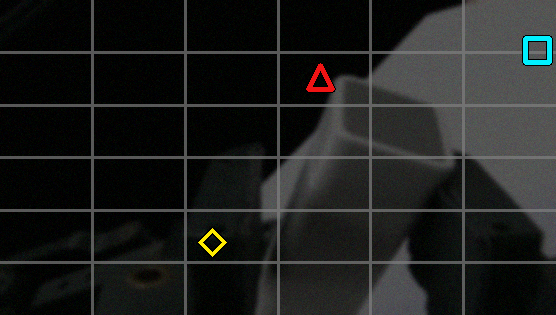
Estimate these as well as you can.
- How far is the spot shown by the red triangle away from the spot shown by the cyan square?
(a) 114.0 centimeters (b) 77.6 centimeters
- a
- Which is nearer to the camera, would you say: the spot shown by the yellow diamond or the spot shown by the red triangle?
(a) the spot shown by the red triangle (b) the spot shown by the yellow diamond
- b
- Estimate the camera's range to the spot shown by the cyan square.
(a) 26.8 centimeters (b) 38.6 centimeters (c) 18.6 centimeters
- b
